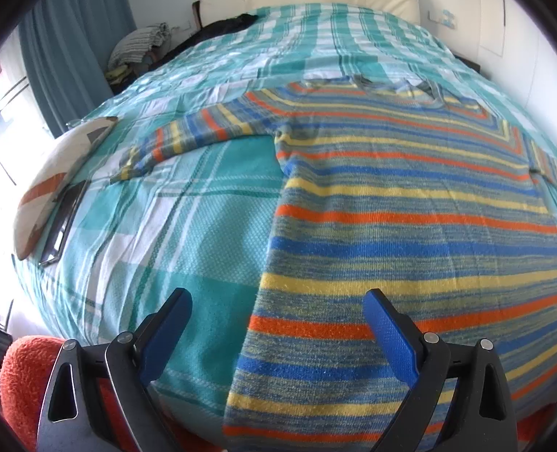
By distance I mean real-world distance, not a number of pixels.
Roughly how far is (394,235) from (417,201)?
4.2 cm

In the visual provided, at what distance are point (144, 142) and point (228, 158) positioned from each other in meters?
0.19

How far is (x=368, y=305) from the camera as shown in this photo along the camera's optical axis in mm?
106

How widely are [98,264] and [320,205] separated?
0.21m

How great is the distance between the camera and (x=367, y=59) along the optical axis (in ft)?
1.24

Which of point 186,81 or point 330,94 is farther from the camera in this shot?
point 186,81

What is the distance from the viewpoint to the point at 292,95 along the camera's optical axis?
0.953 feet

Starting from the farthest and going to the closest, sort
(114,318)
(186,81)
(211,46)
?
(211,46) → (186,81) → (114,318)

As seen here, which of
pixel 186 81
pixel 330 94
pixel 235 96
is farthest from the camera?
pixel 186 81

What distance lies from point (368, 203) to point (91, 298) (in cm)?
25.1

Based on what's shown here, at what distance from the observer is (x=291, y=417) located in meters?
0.10

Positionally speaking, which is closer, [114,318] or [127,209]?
[114,318]

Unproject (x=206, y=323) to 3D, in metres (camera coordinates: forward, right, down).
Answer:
(0.129, -0.046, 0.063)

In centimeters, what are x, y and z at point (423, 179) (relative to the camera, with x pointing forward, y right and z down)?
(16.6, 12.9, -4.2)

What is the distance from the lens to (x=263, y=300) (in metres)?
0.13

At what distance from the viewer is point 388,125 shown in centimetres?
22.0

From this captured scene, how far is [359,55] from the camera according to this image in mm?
383

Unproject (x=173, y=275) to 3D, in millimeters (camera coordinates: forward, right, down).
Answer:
(150, -78, 36)

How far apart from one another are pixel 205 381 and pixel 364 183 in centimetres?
18.9

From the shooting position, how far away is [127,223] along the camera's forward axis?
189 mm

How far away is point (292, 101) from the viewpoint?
0.28 metres

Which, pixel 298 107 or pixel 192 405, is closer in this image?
pixel 192 405

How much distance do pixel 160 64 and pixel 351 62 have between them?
1.76m
